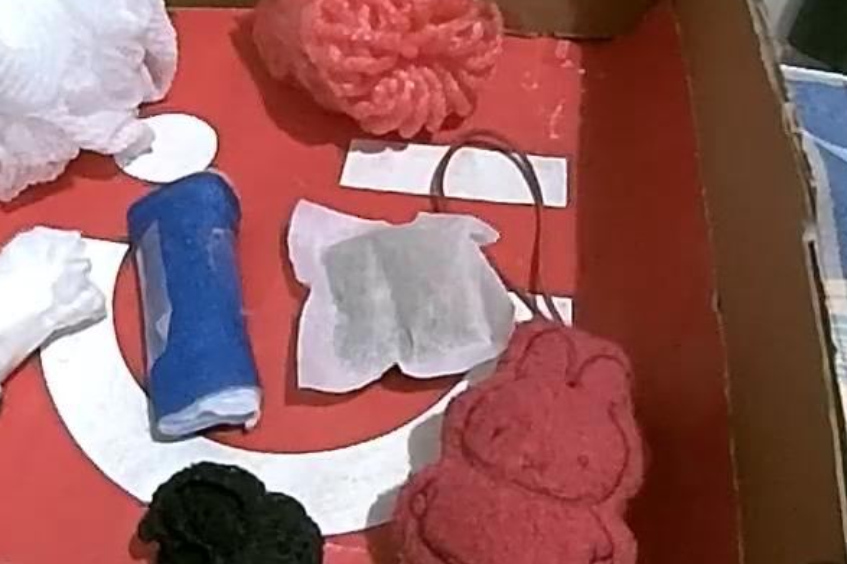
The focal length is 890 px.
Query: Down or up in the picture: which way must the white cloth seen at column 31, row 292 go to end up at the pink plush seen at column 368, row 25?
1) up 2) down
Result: 1
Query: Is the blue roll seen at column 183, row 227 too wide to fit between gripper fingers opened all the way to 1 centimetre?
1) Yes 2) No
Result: 1
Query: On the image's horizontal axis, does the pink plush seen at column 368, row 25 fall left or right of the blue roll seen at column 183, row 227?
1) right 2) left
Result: 1
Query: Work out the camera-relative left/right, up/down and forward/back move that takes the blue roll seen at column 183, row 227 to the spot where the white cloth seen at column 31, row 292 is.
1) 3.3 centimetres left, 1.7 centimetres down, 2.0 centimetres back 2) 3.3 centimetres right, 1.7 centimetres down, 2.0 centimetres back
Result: 1
